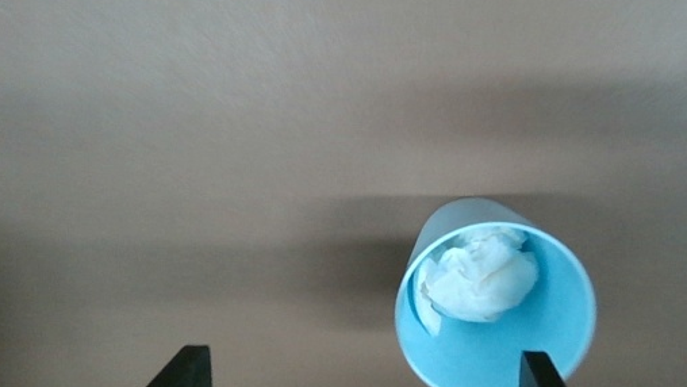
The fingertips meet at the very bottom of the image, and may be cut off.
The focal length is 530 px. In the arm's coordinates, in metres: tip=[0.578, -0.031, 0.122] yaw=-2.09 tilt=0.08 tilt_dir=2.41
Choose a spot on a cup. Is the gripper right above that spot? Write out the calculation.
Cup: at (480, 353)
Going straight down, the gripper lands at: (384, 256)
Offset right in the image ≈ 0.047 m
Offset up in the image ≈ -0.034 m
Image right, in the arm's axes = (cos(yaw), sin(yaw)) = (cos(-2.09), sin(-2.09)) = (-0.496, -0.868)
Image up, in the arm's axes = (-sin(yaw), cos(yaw)) = (0.868, -0.496)
Move = offset right × image right + offset up × image up = 0.047 × (-0.496, -0.868) + (-0.034) × (0.868, -0.496) = (-0.053, -0.024) m
Target = tip + move = (0.578, -0.031) + (-0.053, -0.024) = (0.525, -0.055) m
Distance to move = √((-0.053)² + (-0.024)²) = 0.058 m
Lined up (within 0.02 m)? 0.058 ≥ 0.02, so no
